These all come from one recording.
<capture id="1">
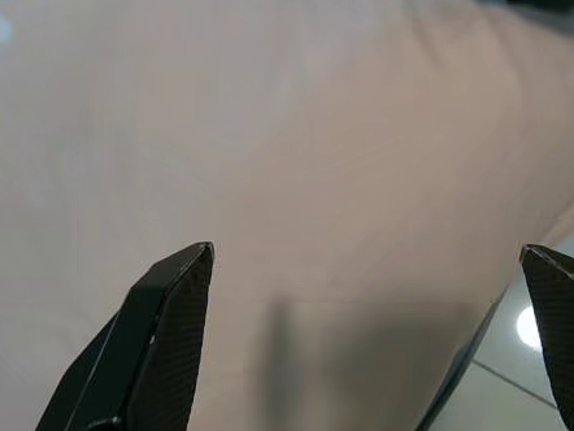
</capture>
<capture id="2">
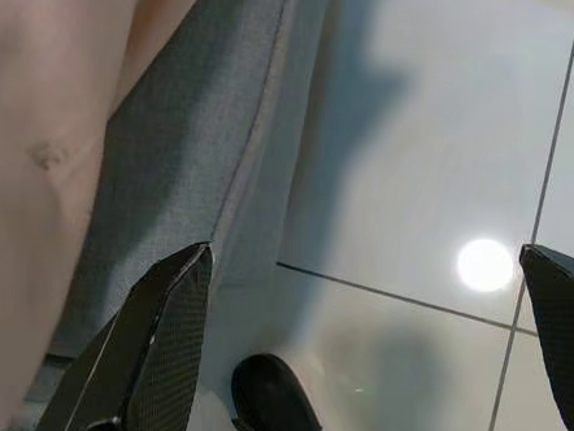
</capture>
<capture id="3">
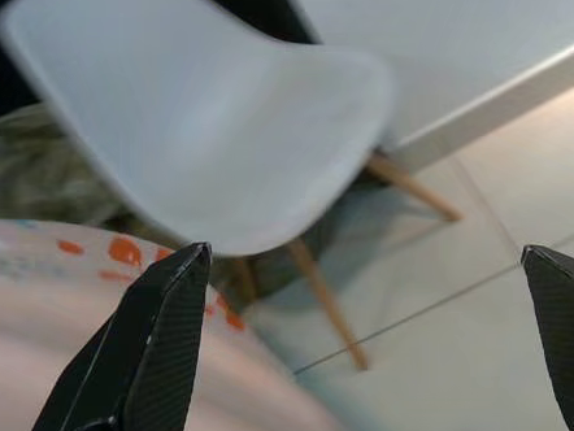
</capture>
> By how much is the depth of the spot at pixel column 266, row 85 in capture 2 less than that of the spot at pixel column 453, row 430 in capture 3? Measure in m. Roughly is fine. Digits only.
0.59
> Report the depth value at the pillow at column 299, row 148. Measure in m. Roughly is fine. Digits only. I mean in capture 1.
0.22
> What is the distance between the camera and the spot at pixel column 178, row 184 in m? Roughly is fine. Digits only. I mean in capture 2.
0.23
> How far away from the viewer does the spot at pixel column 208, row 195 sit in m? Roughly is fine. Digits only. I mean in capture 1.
0.23
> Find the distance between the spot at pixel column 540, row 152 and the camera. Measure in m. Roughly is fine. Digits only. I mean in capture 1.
0.22
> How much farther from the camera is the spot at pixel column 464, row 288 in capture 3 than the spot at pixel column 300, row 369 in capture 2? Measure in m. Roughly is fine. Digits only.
0.37
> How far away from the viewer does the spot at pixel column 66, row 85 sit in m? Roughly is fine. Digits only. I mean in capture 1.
0.27
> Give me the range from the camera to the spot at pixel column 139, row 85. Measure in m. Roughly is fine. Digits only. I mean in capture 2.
0.22
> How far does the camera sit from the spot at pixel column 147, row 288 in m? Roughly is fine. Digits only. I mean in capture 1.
0.09
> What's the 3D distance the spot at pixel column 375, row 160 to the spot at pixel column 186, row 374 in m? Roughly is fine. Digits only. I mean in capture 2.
0.53
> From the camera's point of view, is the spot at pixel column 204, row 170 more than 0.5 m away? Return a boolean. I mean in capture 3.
true
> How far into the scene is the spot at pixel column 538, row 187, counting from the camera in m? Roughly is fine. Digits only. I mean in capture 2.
0.57
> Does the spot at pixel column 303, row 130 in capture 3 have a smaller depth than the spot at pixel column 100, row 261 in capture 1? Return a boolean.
false
